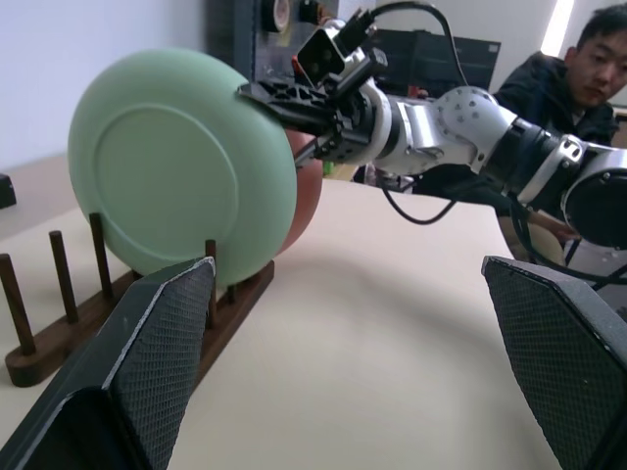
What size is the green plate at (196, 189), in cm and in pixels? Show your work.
Physical span: about 17.2 cm
Edges: (105, 70), (258, 270)
Apparent span = sqrt((258 - 105)^2 + (270 - 70)^2) = 252 px
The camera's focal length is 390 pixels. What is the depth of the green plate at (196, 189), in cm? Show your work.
Distance from the camera = focal length * physical span / apparent span = 390 * 17.2 / 252 = 26.6 cm
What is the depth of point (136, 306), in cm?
6.9
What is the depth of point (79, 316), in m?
0.30
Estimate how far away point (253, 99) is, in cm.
25.6
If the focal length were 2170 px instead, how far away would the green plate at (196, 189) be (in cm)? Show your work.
Distance from the camera = focal length * physical span / apparent span = 2170 * 17.2 / 252 = 148.1 cm
